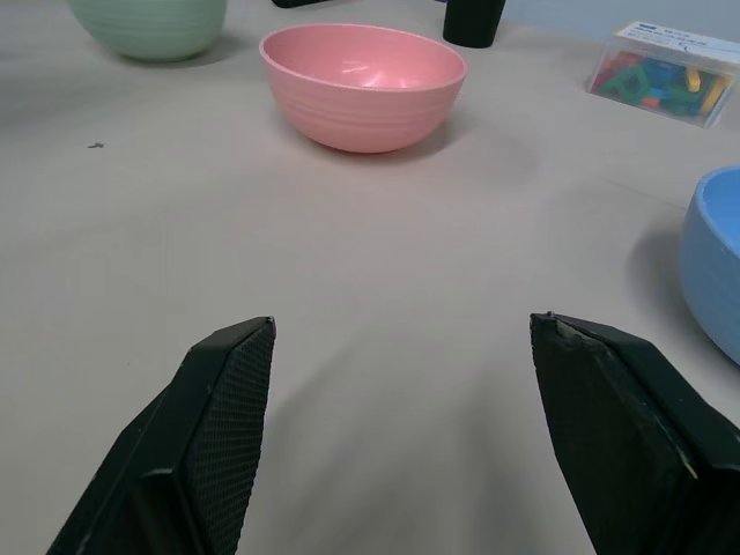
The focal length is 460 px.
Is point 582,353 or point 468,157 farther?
point 468,157

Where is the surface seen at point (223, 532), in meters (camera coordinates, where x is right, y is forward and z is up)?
(-0.021, 0.067, -0.038)

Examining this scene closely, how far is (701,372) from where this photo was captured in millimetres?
190

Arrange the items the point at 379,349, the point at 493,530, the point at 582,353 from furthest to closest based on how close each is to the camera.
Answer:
the point at 379,349
the point at 493,530
the point at 582,353

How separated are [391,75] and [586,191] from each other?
0.546ft

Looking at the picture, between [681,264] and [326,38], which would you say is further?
[326,38]

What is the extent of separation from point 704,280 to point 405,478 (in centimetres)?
14.3

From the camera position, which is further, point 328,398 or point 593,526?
point 328,398

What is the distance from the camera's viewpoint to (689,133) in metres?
0.409

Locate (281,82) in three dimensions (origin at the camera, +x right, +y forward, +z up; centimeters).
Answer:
(-4.6, 25.5, 10.9)

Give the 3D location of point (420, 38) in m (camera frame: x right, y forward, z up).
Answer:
(0.041, 0.327, 0.172)

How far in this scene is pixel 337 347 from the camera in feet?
0.591

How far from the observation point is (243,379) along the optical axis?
3.11 inches

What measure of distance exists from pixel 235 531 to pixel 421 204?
0.222m

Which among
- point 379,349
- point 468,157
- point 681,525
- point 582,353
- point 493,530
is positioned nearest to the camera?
point 681,525

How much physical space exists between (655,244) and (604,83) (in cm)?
26.5

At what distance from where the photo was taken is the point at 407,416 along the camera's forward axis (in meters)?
0.157

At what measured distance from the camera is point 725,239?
6.57 inches

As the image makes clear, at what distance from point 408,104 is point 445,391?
16.1 centimetres

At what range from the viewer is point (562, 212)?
0.922ft

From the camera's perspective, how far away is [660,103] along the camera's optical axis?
17.07 inches

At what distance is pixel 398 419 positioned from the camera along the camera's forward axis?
0.515ft

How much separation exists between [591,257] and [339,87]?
0.163 metres
